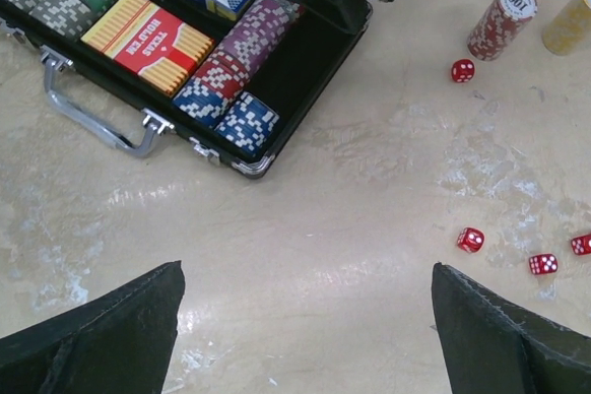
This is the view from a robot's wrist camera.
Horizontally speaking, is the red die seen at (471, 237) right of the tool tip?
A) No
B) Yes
B
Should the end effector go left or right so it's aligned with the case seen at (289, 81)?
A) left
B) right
A
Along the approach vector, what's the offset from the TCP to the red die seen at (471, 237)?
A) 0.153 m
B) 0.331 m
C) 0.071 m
A
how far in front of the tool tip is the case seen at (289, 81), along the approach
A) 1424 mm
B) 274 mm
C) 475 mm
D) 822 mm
B
